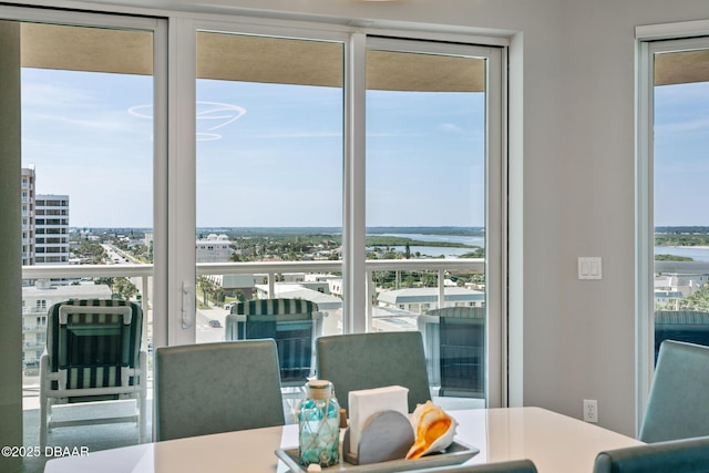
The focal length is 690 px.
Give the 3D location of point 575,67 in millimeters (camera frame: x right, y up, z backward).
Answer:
(1138, 872, -3572)

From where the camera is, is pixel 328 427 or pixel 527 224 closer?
pixel 328 427

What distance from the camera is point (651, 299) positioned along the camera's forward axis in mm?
3492

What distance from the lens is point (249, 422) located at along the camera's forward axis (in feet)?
7.39

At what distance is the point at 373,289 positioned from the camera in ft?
11.3

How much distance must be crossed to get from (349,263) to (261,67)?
1025 mm

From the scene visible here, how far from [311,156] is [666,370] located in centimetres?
184

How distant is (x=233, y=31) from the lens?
3.22 meters

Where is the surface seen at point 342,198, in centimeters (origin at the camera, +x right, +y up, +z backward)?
(-6, 18, -340)

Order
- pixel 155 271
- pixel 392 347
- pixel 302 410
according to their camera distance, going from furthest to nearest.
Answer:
pixel 155 271 > pixel 392 347 > pixel 302 410

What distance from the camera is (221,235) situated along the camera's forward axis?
127 inches

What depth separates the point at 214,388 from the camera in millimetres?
2242

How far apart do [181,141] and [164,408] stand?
4.54 feet

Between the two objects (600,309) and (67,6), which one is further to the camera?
(600,309)

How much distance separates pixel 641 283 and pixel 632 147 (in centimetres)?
68

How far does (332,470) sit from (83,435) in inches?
70.8

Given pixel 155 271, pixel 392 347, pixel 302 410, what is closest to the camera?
pixel 302 410

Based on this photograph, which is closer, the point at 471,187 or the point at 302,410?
the point at 302,410

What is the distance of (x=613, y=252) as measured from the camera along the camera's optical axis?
3.48m

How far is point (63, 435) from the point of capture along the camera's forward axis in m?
2.99

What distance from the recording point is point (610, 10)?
349 cm

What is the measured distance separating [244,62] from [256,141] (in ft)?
1.21

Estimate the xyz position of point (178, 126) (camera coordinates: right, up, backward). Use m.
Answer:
(-0.79, 0.49, -3.13)
